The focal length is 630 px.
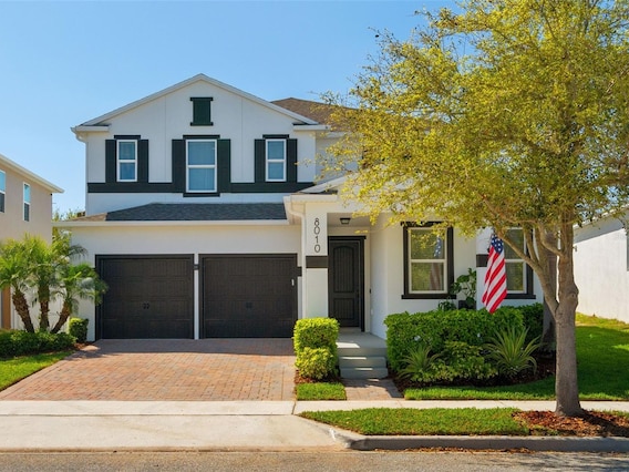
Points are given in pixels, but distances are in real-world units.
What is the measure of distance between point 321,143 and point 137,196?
19.4 feet

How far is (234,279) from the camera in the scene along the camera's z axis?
16.8 m

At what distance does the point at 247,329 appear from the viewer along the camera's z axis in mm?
16742

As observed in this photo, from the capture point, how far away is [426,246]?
46.1 feet

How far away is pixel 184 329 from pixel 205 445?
9142 mm

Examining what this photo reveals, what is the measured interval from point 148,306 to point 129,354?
2556mm

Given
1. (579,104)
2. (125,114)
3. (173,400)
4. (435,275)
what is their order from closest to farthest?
(579,104)
(173,400)
(435,275)
(125,114)

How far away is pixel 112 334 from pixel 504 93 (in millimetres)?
12485

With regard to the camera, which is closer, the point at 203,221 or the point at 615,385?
the point at 615,385

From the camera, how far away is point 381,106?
8.68 m

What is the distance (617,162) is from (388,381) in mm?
5816

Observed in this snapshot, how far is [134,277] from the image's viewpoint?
16.6 metres

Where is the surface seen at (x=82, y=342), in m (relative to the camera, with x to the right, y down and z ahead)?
(-5.81, 2.68, 15.67)

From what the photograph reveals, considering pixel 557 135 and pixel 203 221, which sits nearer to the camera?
pixel 557 135

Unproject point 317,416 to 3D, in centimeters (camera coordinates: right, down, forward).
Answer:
(4, 255, 893)

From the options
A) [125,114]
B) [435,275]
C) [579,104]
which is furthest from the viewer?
[125,114]

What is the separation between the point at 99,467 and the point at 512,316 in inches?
319

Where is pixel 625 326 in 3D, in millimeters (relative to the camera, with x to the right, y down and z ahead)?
(9105, 2647, 18746)

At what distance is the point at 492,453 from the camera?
7.68 meters

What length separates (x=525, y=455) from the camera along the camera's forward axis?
760 centimetres

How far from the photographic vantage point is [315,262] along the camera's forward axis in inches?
518

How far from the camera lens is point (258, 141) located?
1895 centimetres

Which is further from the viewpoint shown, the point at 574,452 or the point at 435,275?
the point at 435,275
